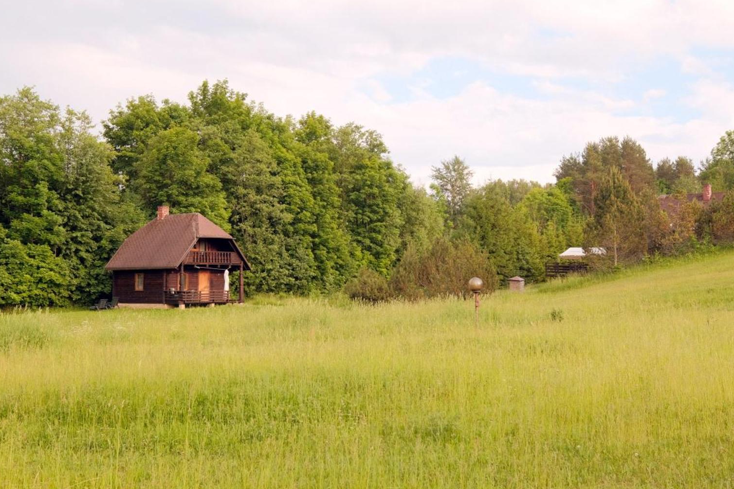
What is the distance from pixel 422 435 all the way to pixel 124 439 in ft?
11.8

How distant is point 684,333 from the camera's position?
1504 cm

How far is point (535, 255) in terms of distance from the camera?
57234mm

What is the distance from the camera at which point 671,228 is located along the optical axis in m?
46.0

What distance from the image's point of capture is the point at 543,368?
38.4 ft

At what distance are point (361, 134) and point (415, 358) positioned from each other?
55.3m

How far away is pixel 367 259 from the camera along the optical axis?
6216 centimetres

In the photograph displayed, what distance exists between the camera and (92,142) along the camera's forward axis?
43861 millimetres

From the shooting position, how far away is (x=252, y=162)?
53.5 m

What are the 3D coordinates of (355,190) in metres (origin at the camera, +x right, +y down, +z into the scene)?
(-1.09, -5.01, 63.67)

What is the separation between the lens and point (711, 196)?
211ft

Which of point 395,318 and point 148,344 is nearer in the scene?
point 148,344

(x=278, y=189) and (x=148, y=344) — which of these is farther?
(x=278, y=189)

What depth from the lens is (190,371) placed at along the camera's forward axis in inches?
451

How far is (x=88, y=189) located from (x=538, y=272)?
115ft

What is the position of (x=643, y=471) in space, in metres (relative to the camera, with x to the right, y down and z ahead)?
(2.78, 2.28, 6.82)

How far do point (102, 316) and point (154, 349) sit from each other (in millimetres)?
21768

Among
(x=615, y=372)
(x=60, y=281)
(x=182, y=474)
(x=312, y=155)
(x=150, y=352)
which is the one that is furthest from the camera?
(x=312, y=155)

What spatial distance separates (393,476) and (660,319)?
13.7 metres

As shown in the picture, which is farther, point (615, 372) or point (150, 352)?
point (150, 352)

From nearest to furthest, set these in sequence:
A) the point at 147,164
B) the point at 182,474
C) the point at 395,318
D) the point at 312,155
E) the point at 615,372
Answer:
the point at 182,474 → the point at 615,372 → the point at 395,318 → the point at 147,164 → the point at 312,155

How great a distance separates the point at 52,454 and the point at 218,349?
25.3 ft

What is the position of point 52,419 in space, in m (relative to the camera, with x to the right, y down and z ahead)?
(-4.22, 2.35, 9.37)
